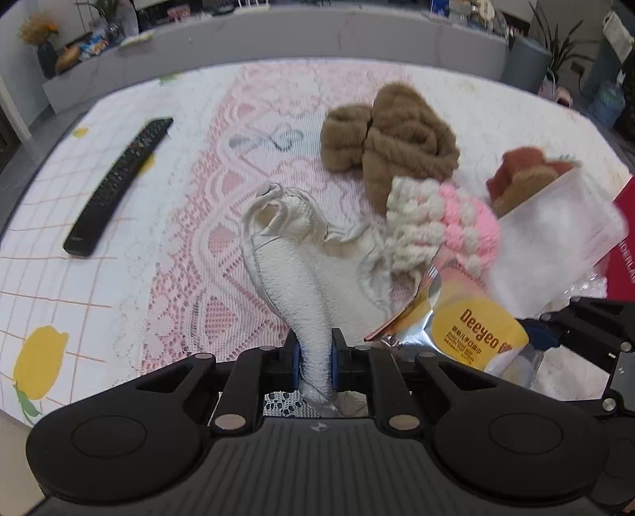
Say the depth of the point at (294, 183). approx. 0.272m
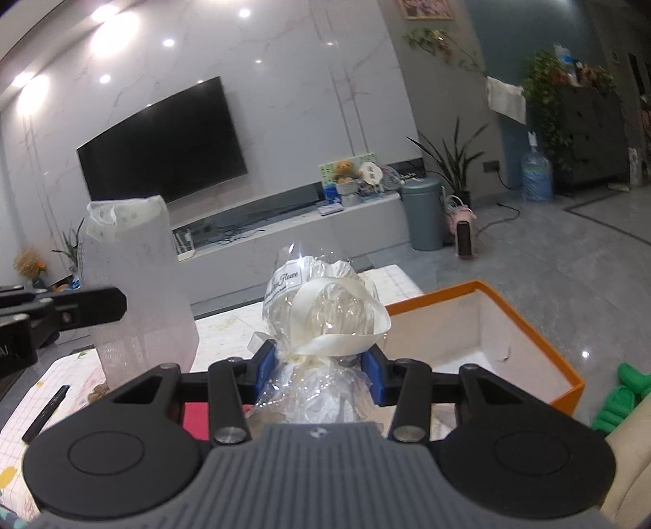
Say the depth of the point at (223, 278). approx. 1.860m
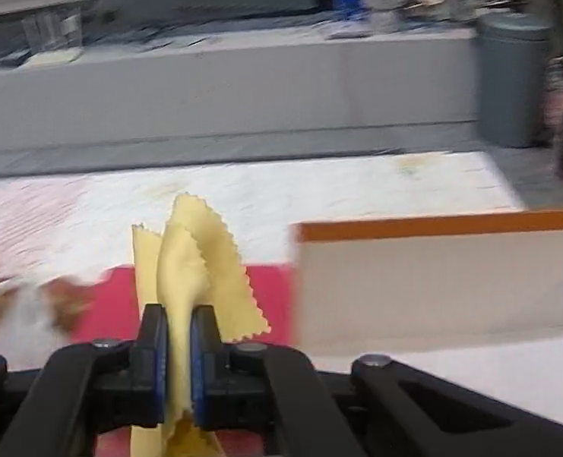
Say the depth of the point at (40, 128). approx. 1.863m
